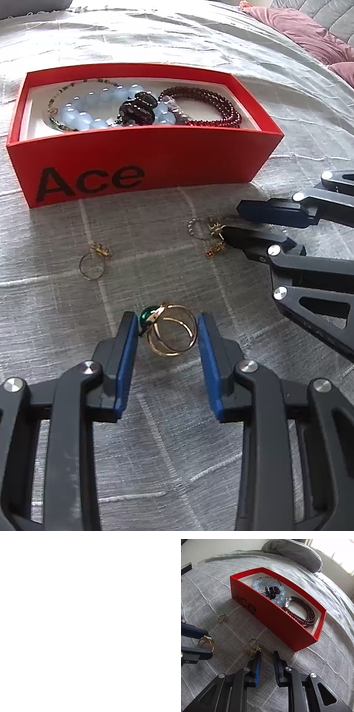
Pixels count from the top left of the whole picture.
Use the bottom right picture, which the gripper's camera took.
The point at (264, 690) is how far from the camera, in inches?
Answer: Around 3.5 in.
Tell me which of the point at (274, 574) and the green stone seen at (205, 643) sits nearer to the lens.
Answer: The green stone seen at (205, 643) is nearer.
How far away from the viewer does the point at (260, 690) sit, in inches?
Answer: Close to 3.5 in.
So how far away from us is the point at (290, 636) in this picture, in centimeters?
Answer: About 11.6 cm.
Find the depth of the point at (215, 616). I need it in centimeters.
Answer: It's roughly 13.7 cm from the lens.
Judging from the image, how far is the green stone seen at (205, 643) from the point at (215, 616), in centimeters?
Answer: 5.6 cm
